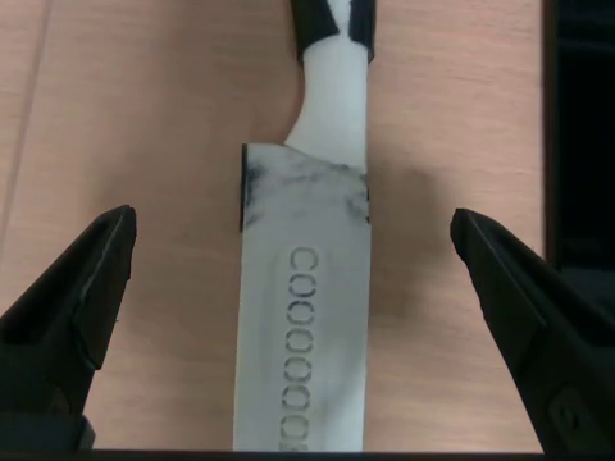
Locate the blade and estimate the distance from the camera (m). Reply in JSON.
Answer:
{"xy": [306, 258], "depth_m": 0.151}

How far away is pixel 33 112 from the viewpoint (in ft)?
0.533

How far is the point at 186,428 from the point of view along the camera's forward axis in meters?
0.148

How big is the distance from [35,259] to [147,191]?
5.0 centimetres

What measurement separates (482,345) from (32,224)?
182 mm

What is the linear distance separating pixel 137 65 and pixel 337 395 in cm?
15.5

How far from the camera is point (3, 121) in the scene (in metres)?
0.160

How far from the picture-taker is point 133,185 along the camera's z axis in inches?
6.40

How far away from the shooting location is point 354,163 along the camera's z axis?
0.163 metres

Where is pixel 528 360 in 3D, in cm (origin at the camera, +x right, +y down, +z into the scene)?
(5.0, 3.0, 10.0)

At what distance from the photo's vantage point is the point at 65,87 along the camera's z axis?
0.546 feet

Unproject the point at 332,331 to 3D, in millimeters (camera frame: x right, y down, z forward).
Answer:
(8, 35, 148)

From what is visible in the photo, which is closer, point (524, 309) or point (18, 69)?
point (524, 309)

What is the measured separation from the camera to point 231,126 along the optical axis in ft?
0.569

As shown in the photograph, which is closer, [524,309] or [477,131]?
[524,309]

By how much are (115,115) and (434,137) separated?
135mm

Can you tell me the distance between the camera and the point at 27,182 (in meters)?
0.156
